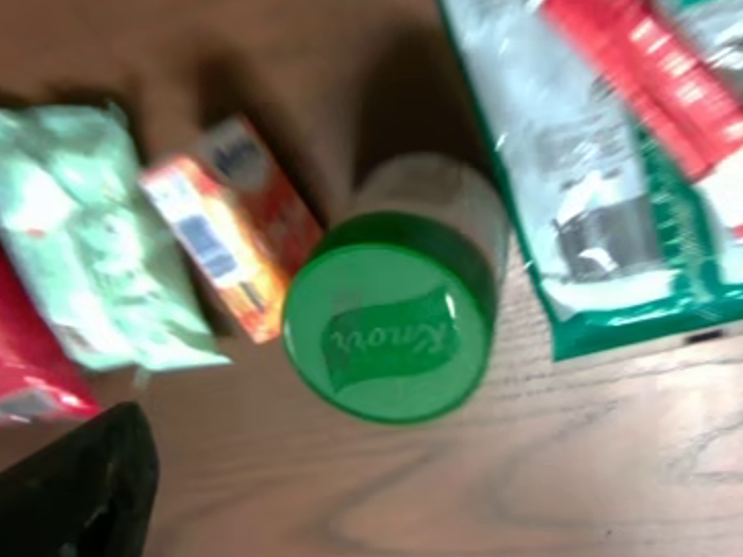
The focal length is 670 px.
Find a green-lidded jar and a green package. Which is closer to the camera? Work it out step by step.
Green-lidded jar: at (389, 310), depth ≈ 19.7 cm
Green package: at (48, 156), depth ≈ 26.3 cm
Comparison: 19.7 < 26.3
Answer: green-lidded jar
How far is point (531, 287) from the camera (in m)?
0.28
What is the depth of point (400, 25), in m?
0.25
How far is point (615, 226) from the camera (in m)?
0.25
